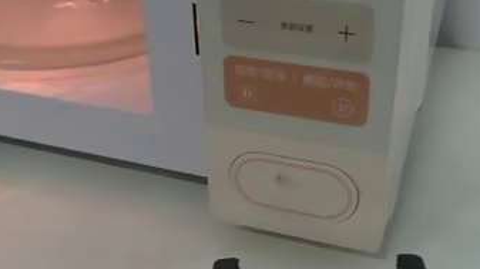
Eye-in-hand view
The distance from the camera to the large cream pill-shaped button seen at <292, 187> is 24.1 cm.
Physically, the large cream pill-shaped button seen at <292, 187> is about 5.7 cm in length.
